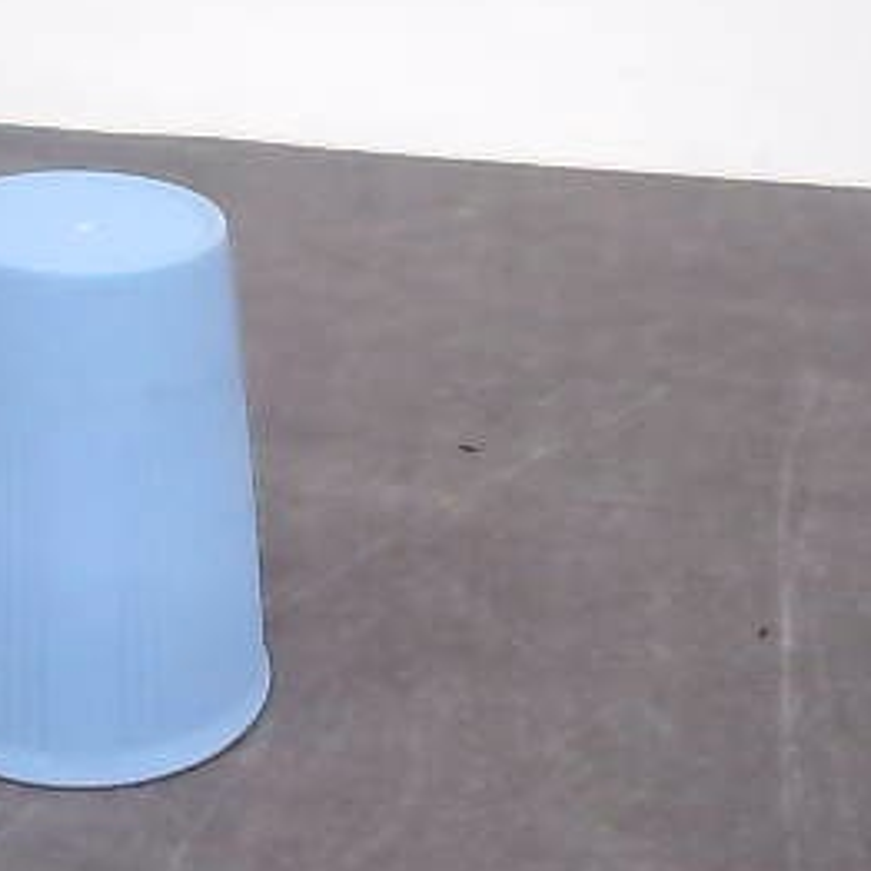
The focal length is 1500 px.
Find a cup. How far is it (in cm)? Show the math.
Position in the image: (88, 649)
Edges: (86, 171), (86, 786)
Size in the image = 786 - 171 = 615 px
Real size ≈ 12.5 cm
Distance from the camera = focal length · real size / size in the image = 1500 · 12.5 / 615 = 30.5 cm
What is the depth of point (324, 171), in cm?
67.4
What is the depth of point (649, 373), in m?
0.51
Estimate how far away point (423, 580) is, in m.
0.39
